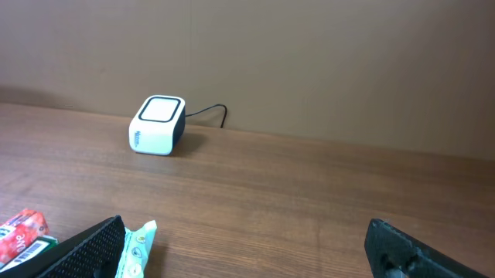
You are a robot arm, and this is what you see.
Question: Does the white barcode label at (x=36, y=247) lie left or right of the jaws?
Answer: left

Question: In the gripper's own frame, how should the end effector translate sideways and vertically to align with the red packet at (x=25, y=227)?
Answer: left by 227 mm and down by 119 mm

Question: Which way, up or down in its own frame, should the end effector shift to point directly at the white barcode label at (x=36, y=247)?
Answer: down

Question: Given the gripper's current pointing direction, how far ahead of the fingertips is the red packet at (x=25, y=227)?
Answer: 121 mm

